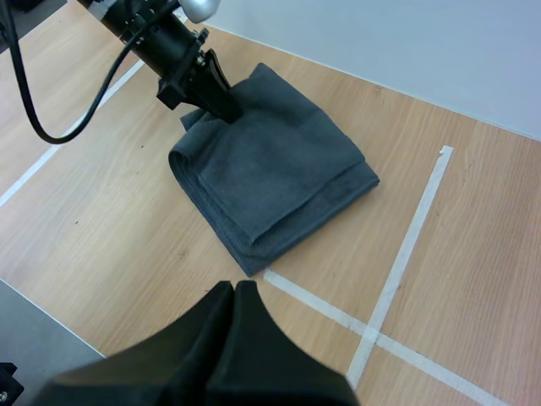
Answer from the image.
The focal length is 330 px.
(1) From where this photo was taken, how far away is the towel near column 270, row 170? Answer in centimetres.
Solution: Roughly 36.1 centimetres
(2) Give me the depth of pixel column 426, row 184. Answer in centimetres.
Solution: Roughly 37.5 centimetres
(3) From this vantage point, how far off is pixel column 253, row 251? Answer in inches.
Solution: Roughly 12.9 inches
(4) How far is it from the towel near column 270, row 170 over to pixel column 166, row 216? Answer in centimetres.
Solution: Roughly 13.1 centimetres
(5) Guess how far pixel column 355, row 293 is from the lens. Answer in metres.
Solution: Roughly 0.327 metres
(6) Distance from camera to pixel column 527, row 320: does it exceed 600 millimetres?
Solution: No
